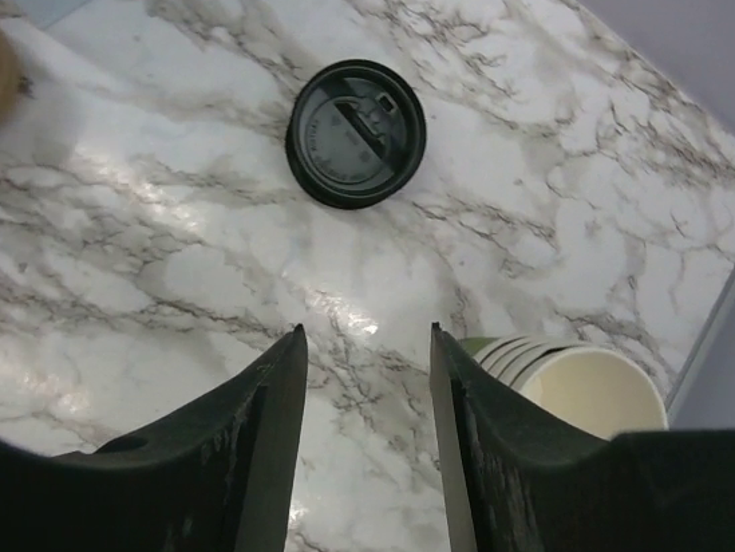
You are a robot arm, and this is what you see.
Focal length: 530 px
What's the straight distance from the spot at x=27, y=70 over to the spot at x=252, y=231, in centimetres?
18.9 centimeters
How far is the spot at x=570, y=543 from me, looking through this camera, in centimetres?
4.4 centimeters
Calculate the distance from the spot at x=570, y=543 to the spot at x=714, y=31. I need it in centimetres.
49.9 centimeters
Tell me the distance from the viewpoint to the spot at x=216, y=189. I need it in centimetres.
39.2 centimeters
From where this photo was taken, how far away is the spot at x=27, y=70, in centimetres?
37.1 centimeters
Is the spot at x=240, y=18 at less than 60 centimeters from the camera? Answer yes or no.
yes
